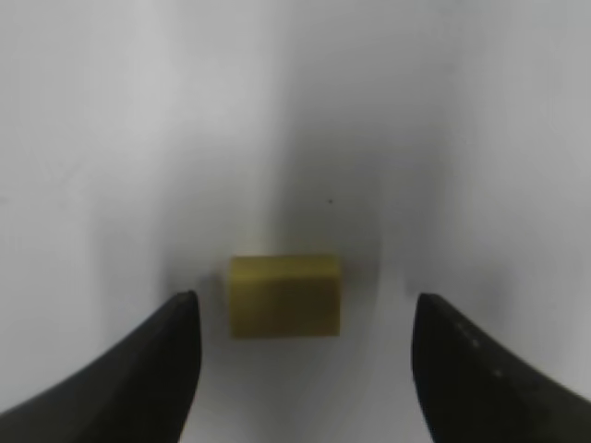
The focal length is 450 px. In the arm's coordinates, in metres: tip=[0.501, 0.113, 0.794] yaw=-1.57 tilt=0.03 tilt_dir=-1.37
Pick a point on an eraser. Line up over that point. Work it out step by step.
Eraser: at (283, 295)
Spot straight below the gripper: (304, 321)
Error right in the image ~ -0.005 m
Error up in the image ~ 0.008 m
Image right, in the arm's axes = (cos(yaw), sin(yaw)) = (cos(-1.57), sin(-1.57)) = (0.001, -1.000)
Image up, in the arm's axes = (-sin(yaw), cos(yaw)) = (1.000, 0.001)
Move = error right * image right + error up * image up = -0.005 * (0.001, -1.000) + 0.008 * (1.000, 0.001) = (0.008, 0.005) m
Target = tip + move = (0.501, 0.113) + (0.008, 0.005) = (0.509, 0.118) m
Length of the move = sqrt(0.008**2 + 0.005**2) = 0.009 m
Lined up to begin with (within 0.02 m)? 0.009 < 0.02, so yes
